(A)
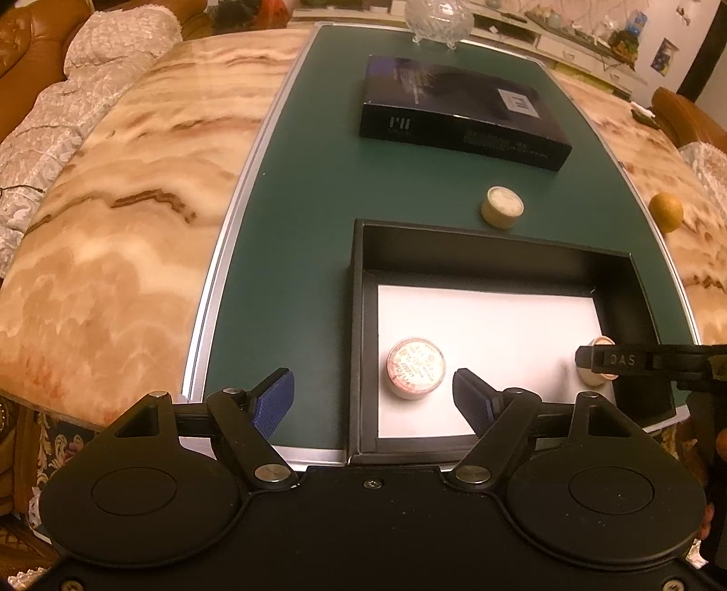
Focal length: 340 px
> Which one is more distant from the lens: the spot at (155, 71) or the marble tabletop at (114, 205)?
spot at (155, 71)
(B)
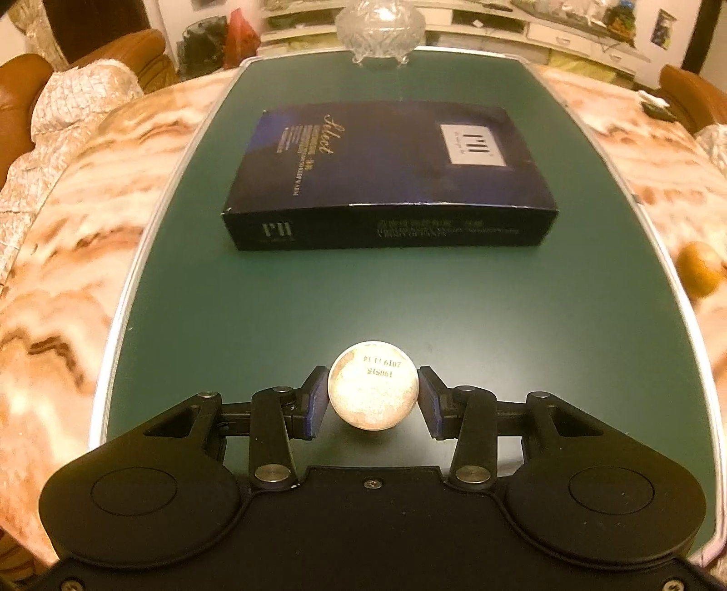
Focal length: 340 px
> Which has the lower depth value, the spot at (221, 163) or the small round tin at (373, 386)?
small round tin at (373, 386)
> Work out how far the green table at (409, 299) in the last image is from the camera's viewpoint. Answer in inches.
10.2
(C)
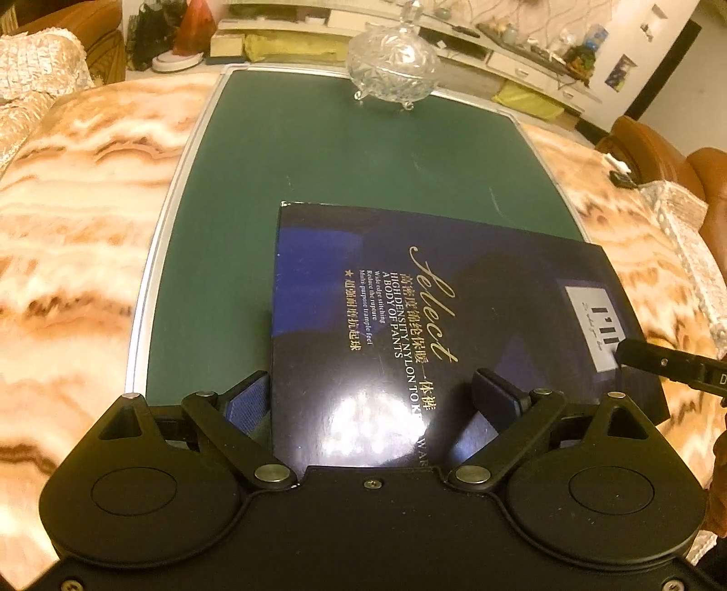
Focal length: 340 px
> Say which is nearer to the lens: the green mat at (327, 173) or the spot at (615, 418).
spot at (615, 418)
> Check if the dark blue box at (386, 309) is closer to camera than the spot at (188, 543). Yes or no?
no
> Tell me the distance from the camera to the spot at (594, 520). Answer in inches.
1.5
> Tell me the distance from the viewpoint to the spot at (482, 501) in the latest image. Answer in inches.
2.0
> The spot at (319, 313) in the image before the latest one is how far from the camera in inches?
10.0
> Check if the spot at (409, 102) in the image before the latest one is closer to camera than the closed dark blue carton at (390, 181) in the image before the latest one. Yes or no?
no
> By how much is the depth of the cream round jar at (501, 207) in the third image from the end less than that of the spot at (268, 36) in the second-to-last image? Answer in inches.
42.6
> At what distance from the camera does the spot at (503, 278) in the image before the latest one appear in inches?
10.5
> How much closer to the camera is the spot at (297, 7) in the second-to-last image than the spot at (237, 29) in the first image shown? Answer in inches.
7.6
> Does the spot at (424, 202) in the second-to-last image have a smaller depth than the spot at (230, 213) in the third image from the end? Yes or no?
yes
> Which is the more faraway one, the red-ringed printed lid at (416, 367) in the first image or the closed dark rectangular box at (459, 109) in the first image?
closed dark rectangular box
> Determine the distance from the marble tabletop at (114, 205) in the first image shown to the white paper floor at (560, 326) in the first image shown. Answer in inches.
19.9
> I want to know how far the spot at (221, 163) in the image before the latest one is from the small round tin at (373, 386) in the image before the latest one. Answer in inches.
13.4
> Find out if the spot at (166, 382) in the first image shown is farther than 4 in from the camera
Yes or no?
yes
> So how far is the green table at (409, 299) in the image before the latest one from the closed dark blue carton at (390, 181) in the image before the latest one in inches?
3.7
